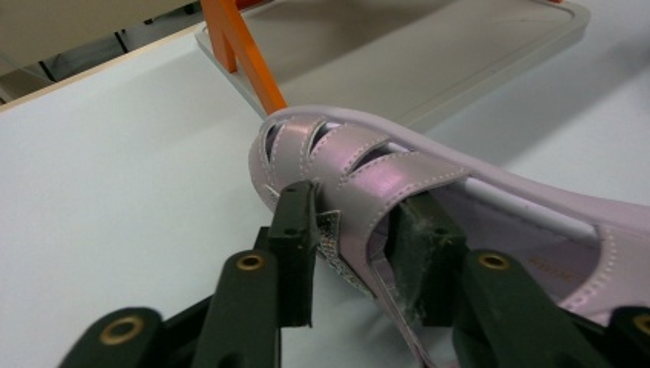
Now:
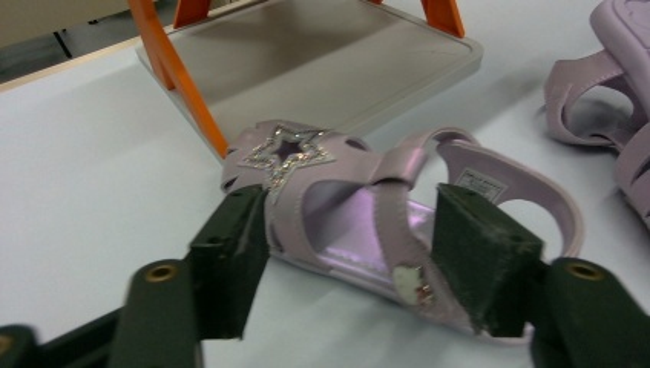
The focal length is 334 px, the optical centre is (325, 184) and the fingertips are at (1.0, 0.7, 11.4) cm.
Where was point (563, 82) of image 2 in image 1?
out of view
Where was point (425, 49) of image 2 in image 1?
[513, 18]
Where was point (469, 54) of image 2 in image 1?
[571, 20]
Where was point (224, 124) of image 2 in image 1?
[291, 105]
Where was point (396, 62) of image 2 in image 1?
[480, 33]
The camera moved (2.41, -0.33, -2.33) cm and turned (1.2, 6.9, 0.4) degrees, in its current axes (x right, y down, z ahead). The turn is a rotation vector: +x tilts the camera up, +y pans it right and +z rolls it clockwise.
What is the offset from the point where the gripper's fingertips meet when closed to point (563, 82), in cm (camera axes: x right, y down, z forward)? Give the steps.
In image 1: out of view, so can't triangulate
Depth by eye ≈ 20.5 cm
Right of the camera ≈ 14.8 cm
Down from the camera ≈ -6.4 cm
From the fingertips = (right, down, depth) − fingertips = (14.8, -6.4, 20.5) − (1.0, 0.7, 11.4) = (13.8, -7.1, 9.1) cm
Between the fingers? no
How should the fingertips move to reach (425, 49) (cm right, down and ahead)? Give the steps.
In image 1: (513, 18)
Lens distortion: small
Without the rotation = (513, 18) rotated by (-1.2, -6.9, -0.4) degrees = (461, 35)
Parallax in x = 461 − 425 = 36 px
Pixels from centre = 461 − 325 = 136 px
Depth = (focal length × move right − pixels from centre × move ahead) ÷ parallax = (334 × 2.41 − 136 × (-2.33)) ÷ 36 = (804.94 − (-316.88)) ÷ 36 = 1121.82 ÷ 36 = 31.2 cm
Right of the camera = (x − centre x) × depth ÷ focal length = (425 − 325) × 31.2 ÷ 334 = 9.3 cm
Down from the camera = (y − centre y) × depth ÷ focal length = (49 − 184) × 31.2 ÷ 334 = -12.6 cm
From the fingertips = (right, down, depth) − fingertips = (9.3, -12.6, 31.2) − (1.0, 0.7, 11.4) = (8.3, -13.3, 19.8) cm
Between the fingers? no
